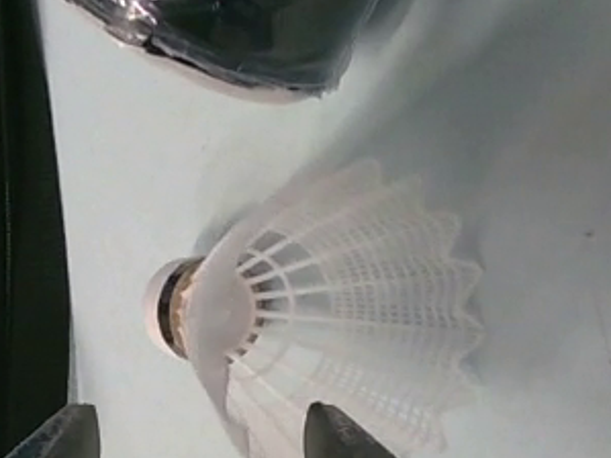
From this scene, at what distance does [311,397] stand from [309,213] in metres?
0.045

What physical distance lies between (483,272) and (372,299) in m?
0.027

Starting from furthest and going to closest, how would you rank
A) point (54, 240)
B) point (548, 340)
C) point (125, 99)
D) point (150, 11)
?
point (54, 240) → point (125, 99) → point (548, 340) → point (150, 11)

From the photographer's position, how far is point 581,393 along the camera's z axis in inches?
6.17

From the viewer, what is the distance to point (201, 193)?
214mm

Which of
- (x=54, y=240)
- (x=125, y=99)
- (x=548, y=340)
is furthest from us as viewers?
(x=54, y=240)

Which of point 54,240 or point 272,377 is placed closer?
point 272,377

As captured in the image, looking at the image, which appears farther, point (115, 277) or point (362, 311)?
point (115, 277)

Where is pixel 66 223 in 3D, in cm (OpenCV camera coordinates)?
(-7.7, -0.2, 25.1)

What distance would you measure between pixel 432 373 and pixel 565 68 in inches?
2.62

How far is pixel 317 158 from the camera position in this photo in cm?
18.9

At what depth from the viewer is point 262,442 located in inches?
8.14

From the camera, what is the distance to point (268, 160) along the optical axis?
0.199 metres

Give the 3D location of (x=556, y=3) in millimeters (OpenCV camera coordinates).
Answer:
(44, -40, 154)

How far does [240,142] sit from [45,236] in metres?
0.088

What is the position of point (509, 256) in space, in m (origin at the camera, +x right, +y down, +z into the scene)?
(0.040, 0.006, 0.163)

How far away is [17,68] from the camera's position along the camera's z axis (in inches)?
9.86

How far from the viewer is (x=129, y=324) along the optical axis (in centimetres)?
23.8

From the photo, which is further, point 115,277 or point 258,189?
point 115,277

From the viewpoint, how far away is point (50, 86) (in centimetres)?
24.8

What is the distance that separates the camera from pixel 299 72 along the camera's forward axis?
0.146 metres

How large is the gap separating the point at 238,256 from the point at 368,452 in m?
0.083

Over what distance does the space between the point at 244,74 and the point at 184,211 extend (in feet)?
0.276
